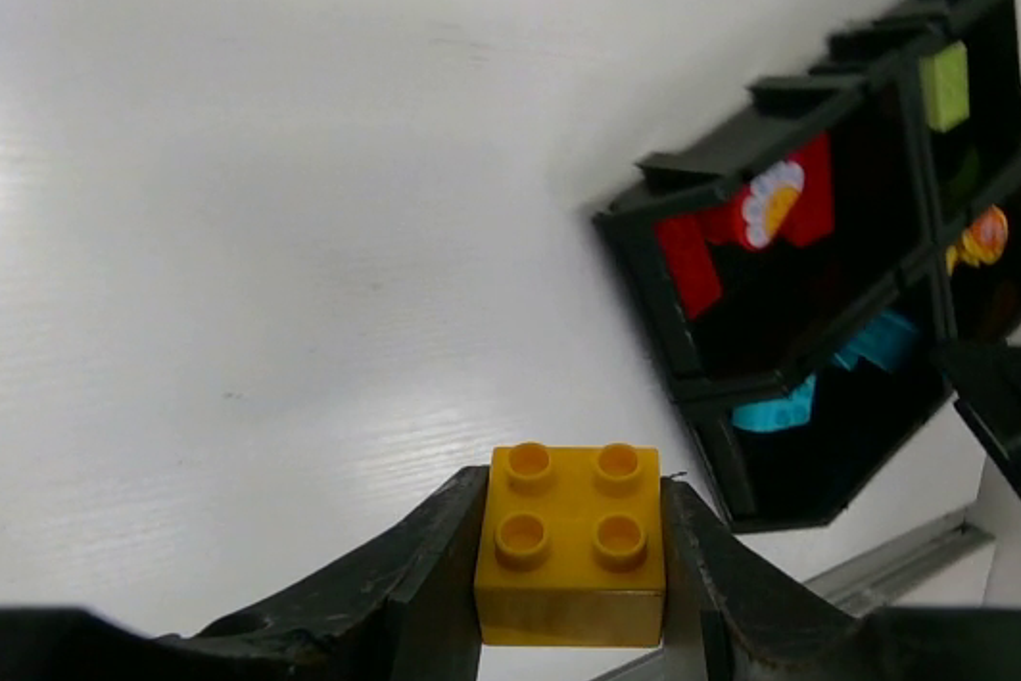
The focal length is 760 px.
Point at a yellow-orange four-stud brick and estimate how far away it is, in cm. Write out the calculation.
Position in the image: (570, 543)
Opposite edges: (567, 645), (571, 447)
Apparent size = sqrt((571 - 567)^2 + (645 - 447)^2) = 198 px
True size: about 3.5 cm
Distance = focal length * true size / apparent size = 760 * 3.5 / 198 = 13.4 cm
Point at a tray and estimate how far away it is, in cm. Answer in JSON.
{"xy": [682, 390], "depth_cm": 42.7}
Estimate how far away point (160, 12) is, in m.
0.268
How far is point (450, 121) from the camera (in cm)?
34.0
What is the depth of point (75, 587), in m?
0.306
